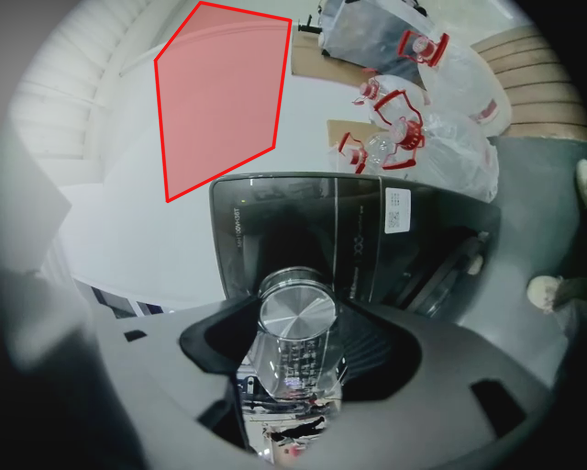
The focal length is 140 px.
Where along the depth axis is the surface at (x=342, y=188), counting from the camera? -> about 9.5 cm
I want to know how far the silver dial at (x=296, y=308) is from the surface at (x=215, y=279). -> about 109.5 cm
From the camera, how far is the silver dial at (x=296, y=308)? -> about 9.0 cm
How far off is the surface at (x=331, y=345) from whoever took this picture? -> about 13.1 cm
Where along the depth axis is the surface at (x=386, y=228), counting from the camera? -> about 10.3 cm
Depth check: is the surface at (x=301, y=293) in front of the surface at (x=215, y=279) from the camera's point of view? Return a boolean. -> true
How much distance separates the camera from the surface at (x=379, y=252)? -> about 10.7 cm
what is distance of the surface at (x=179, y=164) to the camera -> about 66.4 cm
